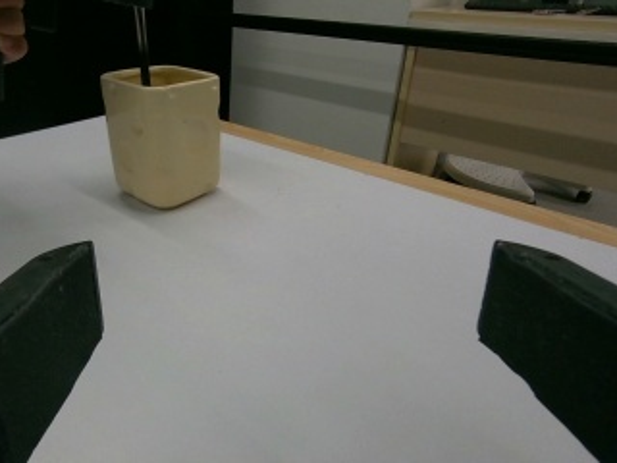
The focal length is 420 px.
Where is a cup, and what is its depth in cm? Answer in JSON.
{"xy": [162, 114], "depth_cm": 32.9}
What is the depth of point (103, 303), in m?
0.267
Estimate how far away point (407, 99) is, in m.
1.453
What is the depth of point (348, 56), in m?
1.478
